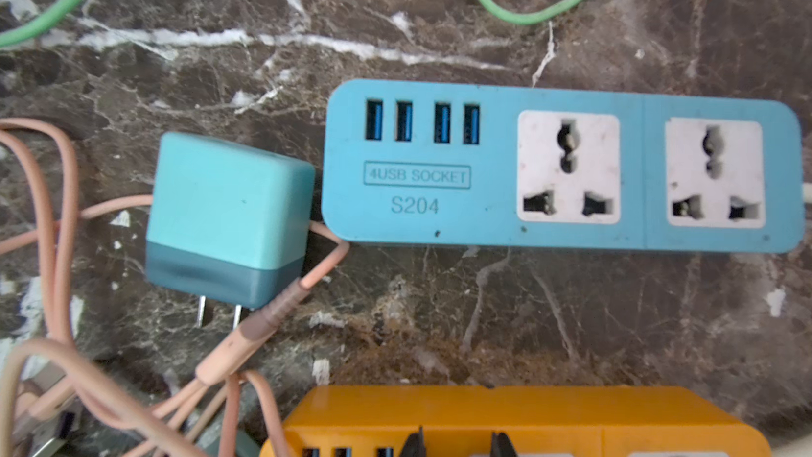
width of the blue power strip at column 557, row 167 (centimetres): 5
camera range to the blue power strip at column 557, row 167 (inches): 4
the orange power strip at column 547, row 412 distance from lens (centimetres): 11
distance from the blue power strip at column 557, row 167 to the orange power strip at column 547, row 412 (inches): 3
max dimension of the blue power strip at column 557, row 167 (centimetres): 16
